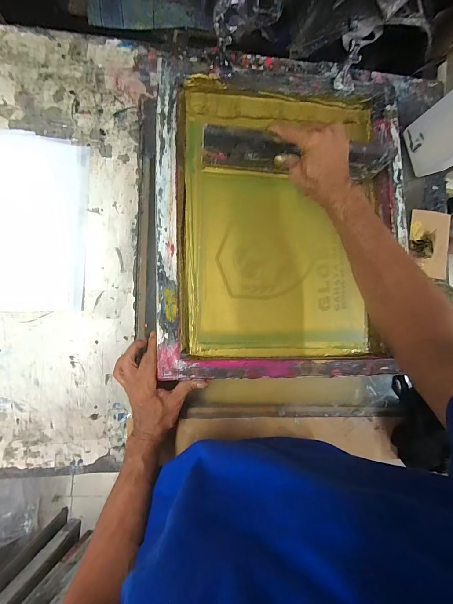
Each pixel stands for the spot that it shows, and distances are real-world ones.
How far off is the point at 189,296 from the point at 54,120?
35.8cm

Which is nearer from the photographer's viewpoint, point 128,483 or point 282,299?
point 128,483

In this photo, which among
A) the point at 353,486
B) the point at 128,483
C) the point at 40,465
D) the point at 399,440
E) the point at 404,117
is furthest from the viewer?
the point at 404,117

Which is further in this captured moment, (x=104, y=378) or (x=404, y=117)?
(x=404, y=117)

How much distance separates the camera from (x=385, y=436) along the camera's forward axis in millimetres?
529

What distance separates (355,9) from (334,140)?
0.386 m

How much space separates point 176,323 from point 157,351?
0.047m

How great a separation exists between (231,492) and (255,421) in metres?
0.230

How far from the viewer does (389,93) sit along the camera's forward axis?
20.04 inches

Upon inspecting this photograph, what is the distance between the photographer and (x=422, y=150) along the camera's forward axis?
0.524 m

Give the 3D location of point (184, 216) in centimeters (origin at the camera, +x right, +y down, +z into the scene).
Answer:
(-6.8, -13.9, 48.4)

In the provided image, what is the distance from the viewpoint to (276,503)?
241mm

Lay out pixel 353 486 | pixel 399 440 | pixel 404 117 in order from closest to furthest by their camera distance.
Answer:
1. pixel 353 486
2. pixel 399 440
3. pixel 404 117

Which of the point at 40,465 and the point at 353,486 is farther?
the point at 40,465

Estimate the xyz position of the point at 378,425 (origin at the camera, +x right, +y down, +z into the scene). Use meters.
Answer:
(0.271, 0.220, 0.530)

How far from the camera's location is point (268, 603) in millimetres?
164

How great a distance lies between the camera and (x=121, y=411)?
1.562 feet

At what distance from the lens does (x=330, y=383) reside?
0.582 metres

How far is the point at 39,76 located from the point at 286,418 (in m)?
0.691

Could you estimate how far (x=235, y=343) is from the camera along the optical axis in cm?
47.3

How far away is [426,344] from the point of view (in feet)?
1.076

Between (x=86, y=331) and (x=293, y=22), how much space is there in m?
0.762

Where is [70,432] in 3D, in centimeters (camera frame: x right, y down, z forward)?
(-24.5, 20.5, 46.6)
